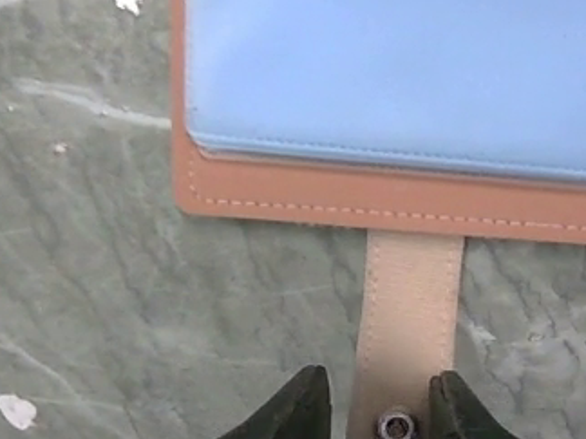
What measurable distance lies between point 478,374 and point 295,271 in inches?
1.94

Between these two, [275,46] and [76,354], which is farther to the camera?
[76,354]

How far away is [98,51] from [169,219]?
3.9 cm

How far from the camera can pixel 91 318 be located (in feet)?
0.59

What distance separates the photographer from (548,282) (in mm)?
154

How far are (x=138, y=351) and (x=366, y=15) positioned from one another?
0.10 metres

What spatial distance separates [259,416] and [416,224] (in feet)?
0.18

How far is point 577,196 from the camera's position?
0.14 m

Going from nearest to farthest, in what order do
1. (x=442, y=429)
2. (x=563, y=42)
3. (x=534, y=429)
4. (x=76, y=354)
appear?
(x=442, y=429) → (x=563, y=42) → (x=534, y=429) → (x=76, y=354)

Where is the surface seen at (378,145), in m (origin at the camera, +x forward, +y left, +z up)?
(0.144, -0.017, 0.015)

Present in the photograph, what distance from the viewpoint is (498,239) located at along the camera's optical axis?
15.5 centimetres

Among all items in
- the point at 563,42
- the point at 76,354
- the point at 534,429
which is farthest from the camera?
the point at 76,354

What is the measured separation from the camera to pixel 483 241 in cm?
15.5

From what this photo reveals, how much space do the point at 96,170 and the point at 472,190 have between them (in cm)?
8.5

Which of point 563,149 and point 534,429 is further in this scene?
point 534,429

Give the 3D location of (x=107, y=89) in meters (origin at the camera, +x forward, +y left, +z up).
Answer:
(0.167, 0.040, 0.028)

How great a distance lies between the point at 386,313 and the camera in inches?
6.28

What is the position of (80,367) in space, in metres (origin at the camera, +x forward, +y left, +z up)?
(0.183, 0.052, -0.037)

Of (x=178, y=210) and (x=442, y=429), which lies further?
(x=178, y=210)

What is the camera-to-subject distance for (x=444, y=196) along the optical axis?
146 millimetres

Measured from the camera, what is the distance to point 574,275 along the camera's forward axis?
0.15m

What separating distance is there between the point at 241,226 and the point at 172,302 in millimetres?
26

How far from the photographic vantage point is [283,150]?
149 mm
